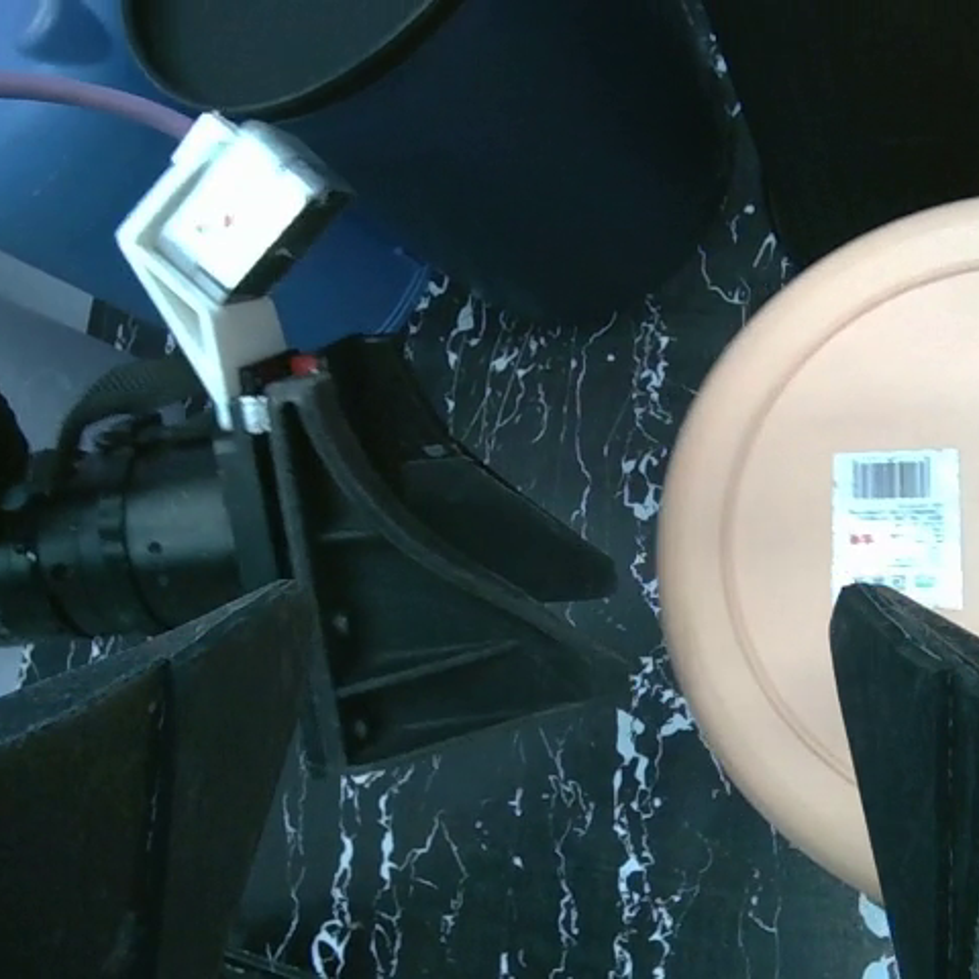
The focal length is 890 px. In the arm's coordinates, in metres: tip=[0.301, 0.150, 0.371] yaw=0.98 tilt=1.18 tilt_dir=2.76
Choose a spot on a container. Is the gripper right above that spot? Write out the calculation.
Container: pixel (512, 121)
Spot straight below the gripper: (753, 646)
Offset right in the image ≈ -0.116 m
Offset up in the image ≈ 0.244 m
Image right, in the arm's axes = (cos(yaw), sin(yaw)) = (cos(0.98), sin(0.98)) = (0.557, 0.830)
Image up, in the arm's axes = (-sin(yaw), cos(yaw)) = (-0.830, 0.557)
Move = offset right × image right + offset up × image up = -0.116 × (0.557, 0.830) + 0.244 × (-0.830, 0.557) = (-0.267, 0.040) m
Goal = tip + move = (0.301, 0.150) + (-0.267, 0.040) = (0.034, 0.190) m
Length of the move = √((-0.267)² + 0.040²) = 0.270 m
Lined up (within 0.02 m)? 0.270 ≥ 0.02, so no
